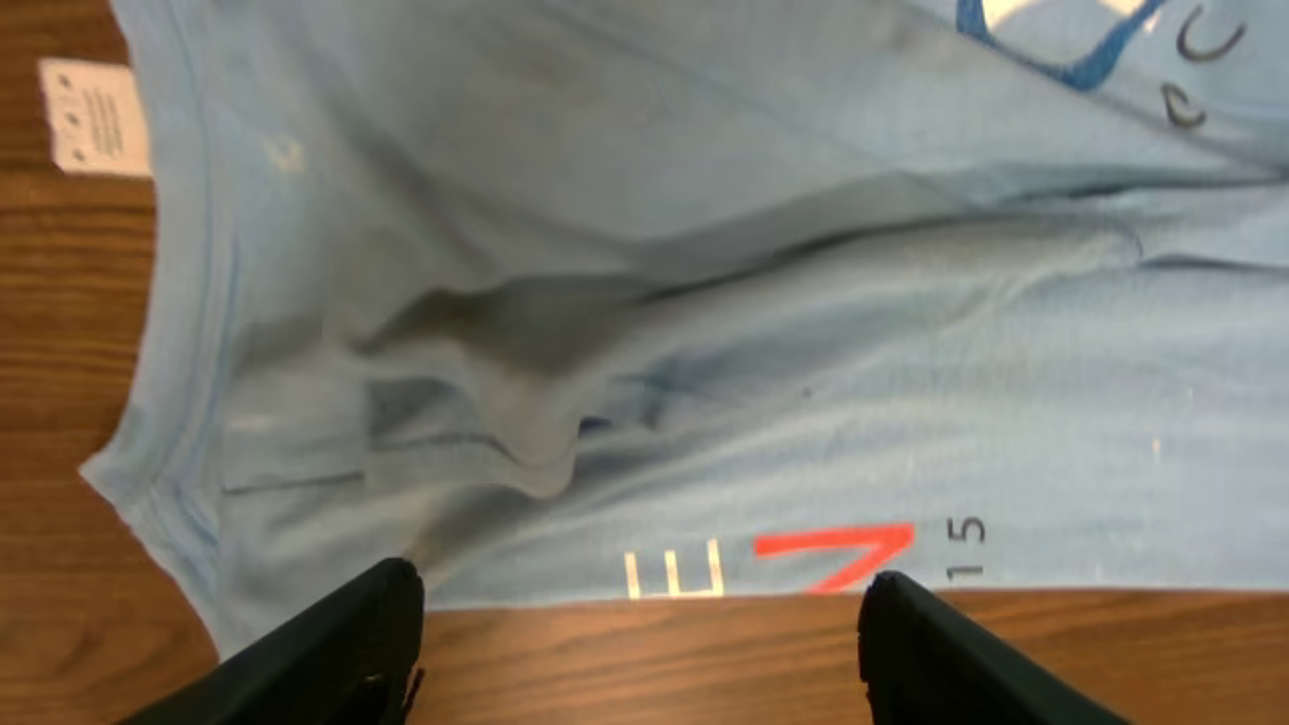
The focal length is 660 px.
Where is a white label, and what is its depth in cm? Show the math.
Pixel: (91, 91)
Edges: (89, 62), (101, 174)
Span in pixels = √((101 - 89)² + (174 - 62)²) = 113 px
Actual span ≈ 2.7 cm
Distance = focal length × actual span / span in pixels = 660 × 2.7 / 113 = 15.8 cm
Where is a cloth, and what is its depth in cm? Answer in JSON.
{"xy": [681, 299], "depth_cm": 18.1}
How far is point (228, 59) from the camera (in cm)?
15.9
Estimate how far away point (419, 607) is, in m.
0.10
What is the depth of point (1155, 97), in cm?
17.4
